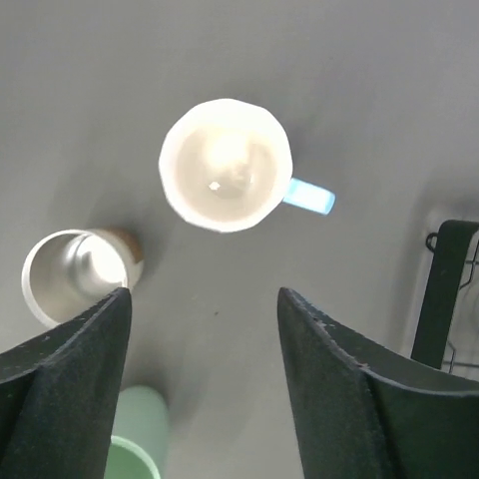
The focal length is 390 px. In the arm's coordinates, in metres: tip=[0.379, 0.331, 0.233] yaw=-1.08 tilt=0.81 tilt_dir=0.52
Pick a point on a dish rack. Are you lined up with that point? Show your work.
Dish rack: pixel (476, 313)
Spot straight below the gripper: (214, 250)
Gap right in the image ≈ 0.233 m
Gap up in the image ≈ -0.053 m
Image right, in the arm's axes = (cos(yaw), sin(yaw)) = (cos(-1.08), sin(-1.08)) = (0.471, -0.882)
Image up, in the arm's axes = (-sin(yaw), cos(yaw)) = (0.882, 0.471)
Move = gap right · image right + gap up · image up = 0.233 · (0.471, -0.882) + (-0.053) · (0.882, 0.471) = (0.063, -0.230) m
Target = tip + move = (0.379, 0.331) + (0.063, -0.230) = (0.442, 0.101) m
Distance to move = √(0.063² + (-0.230)²) = 0.238 m
Lined up (within 0.02 m)? 0.238 ≥ 0.02, so no
